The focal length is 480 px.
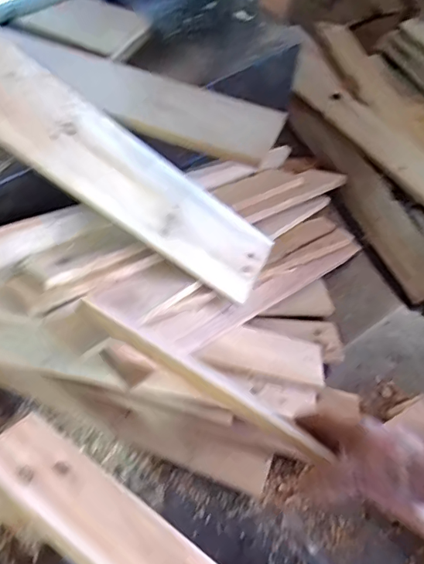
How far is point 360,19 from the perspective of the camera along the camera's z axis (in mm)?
2082

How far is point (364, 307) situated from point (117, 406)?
40.2 centimetres

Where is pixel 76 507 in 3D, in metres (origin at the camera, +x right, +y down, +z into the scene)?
(-0.117, 0.195, 0.400)

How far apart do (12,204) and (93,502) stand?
0.357 m

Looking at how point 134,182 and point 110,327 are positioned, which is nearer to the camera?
point 110,327

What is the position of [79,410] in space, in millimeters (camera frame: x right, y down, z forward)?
(-182, 177, 644)

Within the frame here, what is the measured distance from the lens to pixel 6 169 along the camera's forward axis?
54.4 centimetres

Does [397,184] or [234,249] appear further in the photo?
[397,184]

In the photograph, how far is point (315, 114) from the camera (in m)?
0.929

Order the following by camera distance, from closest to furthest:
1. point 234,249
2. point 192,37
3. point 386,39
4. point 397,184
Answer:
point 234,249
point 192,37
point 397,184
point 386,39

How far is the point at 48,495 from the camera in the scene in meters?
0.392

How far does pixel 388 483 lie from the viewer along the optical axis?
41.6cm

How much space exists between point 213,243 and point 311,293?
222 mm

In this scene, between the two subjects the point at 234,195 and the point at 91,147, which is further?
the point at 234,195

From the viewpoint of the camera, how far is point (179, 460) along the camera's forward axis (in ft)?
2.027

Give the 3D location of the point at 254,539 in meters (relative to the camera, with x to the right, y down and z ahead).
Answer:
(0.052, 0.317, 0.577)

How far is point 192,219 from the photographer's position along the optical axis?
61.3 cm

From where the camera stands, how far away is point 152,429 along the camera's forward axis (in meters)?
0.629

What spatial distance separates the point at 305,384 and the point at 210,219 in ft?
0.800

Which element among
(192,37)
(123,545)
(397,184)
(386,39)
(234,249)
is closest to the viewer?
(123,545)

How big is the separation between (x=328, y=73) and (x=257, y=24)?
0.304 metres

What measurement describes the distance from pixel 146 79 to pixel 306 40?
59.3 cm

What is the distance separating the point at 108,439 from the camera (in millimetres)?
639
